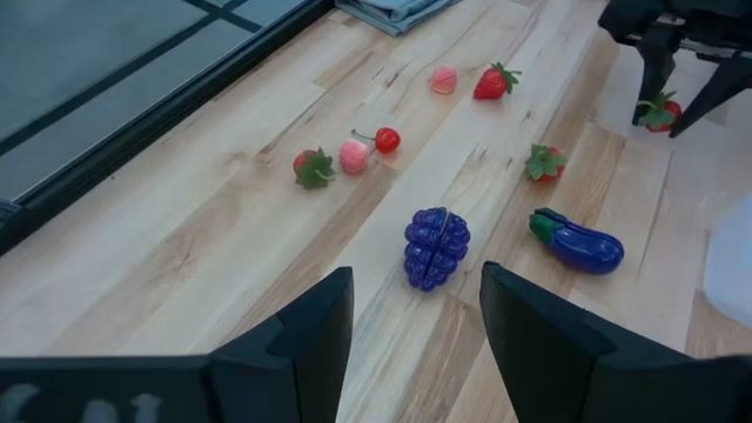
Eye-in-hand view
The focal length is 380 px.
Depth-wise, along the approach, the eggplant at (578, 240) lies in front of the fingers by eighteen centimetres.
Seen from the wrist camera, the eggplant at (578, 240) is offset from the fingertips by fifteen centimetres to the right.
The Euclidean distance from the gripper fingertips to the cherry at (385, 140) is twenty-seven centimetres.
